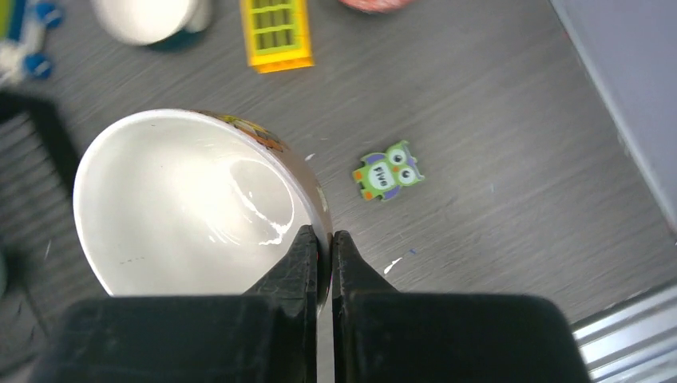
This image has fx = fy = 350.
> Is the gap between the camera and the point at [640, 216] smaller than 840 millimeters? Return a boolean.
true
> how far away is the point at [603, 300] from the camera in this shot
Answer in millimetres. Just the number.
380
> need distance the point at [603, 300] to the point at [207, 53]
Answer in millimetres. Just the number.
535
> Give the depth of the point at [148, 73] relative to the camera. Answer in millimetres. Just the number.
418
